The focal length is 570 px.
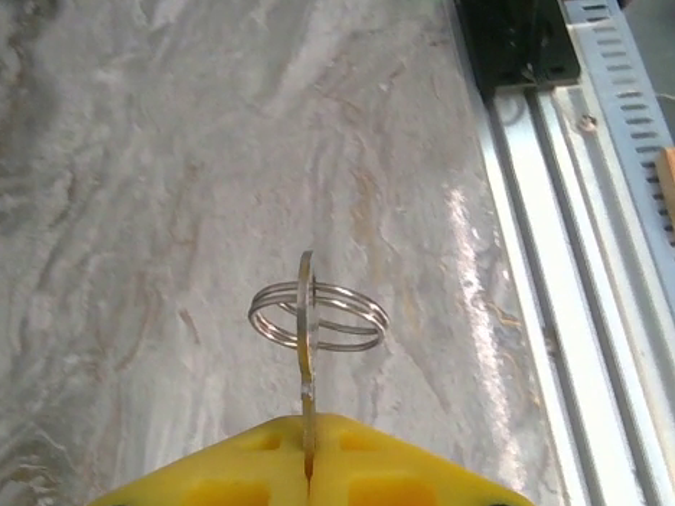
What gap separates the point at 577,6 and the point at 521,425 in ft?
0.974

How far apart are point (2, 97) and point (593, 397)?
41.9 cm

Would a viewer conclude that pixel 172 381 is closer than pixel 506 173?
Yes

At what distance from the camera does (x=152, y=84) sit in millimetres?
375

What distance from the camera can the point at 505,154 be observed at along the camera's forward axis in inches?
14.90

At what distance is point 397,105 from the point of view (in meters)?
0.382

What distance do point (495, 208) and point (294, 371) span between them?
161 millimetres

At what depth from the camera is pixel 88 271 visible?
33.3 centimetres

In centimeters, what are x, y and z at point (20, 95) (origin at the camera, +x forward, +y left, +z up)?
(36.5, 21.7, 10.8)

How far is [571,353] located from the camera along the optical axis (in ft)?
1.116

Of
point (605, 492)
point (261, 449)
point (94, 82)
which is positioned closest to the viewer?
point (261, 449)

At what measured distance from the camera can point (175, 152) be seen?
1.189ft

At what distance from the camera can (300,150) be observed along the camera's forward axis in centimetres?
36.8

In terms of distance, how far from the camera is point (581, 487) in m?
0.318

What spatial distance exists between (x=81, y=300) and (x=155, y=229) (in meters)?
0.061

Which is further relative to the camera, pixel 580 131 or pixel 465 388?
pixel 580 131

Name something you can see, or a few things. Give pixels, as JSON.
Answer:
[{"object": "split ring", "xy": [338, 317]}, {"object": "key", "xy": [305, 388]}]

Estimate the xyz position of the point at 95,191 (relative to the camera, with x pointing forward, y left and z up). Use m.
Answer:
(0.349, 0.155, 0.040)
